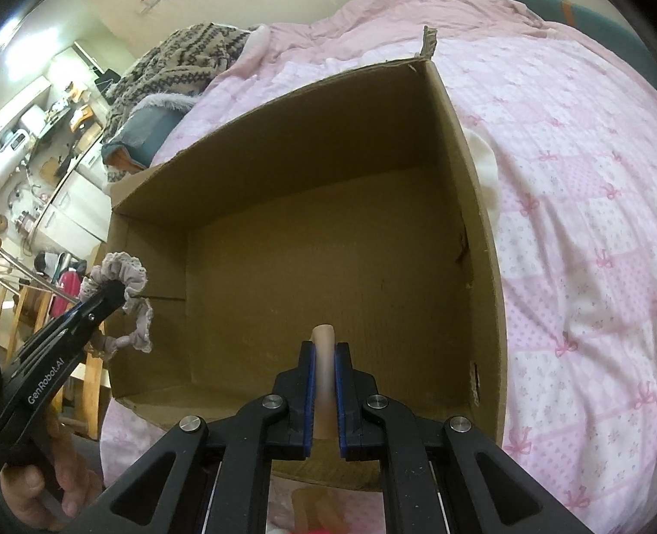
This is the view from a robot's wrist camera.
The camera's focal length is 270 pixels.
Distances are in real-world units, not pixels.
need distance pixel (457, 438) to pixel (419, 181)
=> 172 millimeters
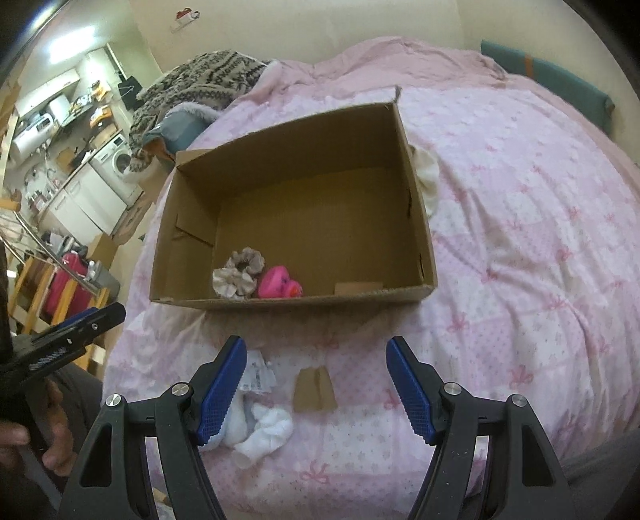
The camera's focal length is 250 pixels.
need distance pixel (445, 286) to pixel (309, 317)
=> 148 millimeters
